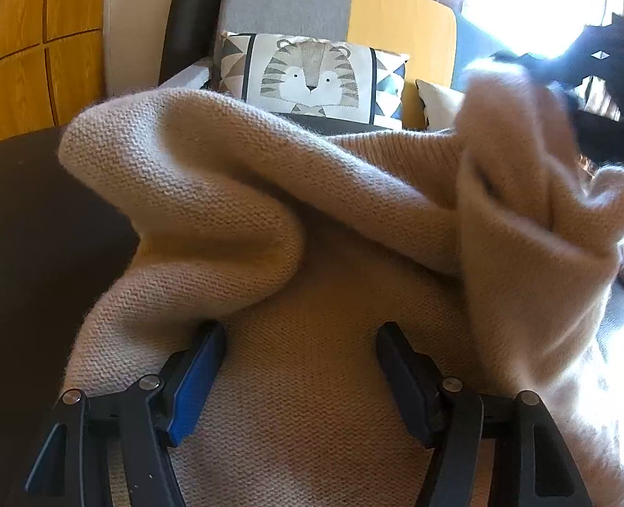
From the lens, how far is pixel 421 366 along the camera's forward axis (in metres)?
0.080

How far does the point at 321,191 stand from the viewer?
0.095m

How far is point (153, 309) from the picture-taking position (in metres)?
0.084

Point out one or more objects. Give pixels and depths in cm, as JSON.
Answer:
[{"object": "beige sweater", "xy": [304, 315], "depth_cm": 11.4}]

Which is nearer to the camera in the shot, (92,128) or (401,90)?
(92,128)

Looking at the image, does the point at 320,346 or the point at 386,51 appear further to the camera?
the point at 386,51

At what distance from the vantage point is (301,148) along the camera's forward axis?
90mm

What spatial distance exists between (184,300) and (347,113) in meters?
0.686

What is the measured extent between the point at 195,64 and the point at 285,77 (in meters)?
0.269

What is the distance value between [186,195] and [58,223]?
155mm

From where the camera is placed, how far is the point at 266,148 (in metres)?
0.089

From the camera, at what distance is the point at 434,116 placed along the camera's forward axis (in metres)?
0.713

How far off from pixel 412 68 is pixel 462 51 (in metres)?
0.235

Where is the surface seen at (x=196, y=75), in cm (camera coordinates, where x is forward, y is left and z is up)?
(51.2, 25.6, 40.1)

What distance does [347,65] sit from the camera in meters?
0.611

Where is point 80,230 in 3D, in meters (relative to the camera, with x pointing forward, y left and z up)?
(0.147, 0.157, 0.016)

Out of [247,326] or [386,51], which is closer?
[247,326]

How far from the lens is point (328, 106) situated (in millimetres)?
639
